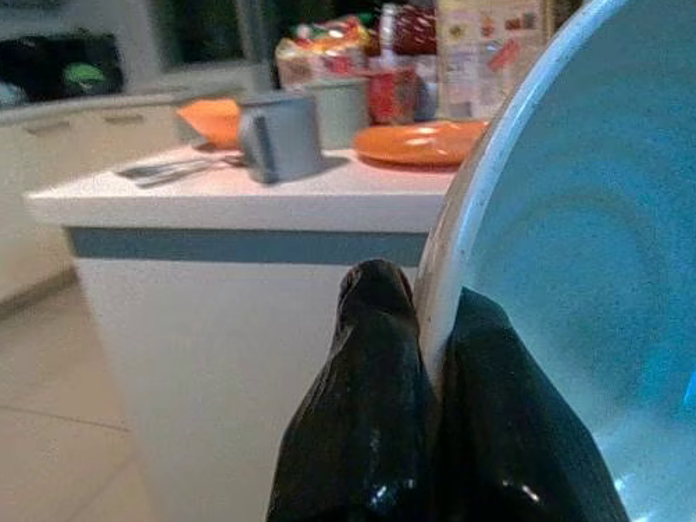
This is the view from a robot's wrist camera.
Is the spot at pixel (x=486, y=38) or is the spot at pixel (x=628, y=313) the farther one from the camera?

the spot at pixel (x=486, y=38)

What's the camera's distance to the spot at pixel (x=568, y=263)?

13.1cm

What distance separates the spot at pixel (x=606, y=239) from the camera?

13.4cm

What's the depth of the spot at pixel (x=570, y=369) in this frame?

13.9cm

